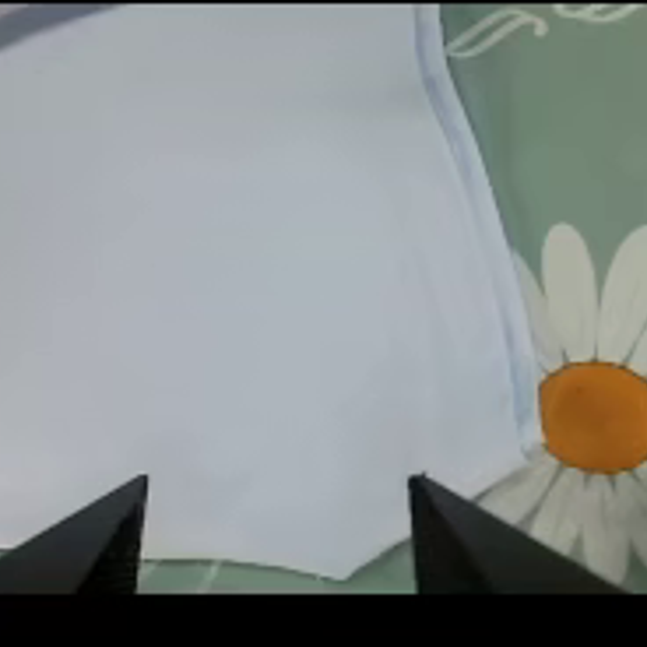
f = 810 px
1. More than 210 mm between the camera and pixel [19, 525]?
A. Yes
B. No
A.
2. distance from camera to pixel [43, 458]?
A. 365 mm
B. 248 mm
A.
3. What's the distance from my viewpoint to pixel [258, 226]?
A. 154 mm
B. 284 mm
B.
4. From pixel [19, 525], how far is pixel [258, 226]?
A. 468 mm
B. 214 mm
B.
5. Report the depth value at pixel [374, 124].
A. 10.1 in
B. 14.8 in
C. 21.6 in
A.
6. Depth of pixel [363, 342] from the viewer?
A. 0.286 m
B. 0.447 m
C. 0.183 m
A.
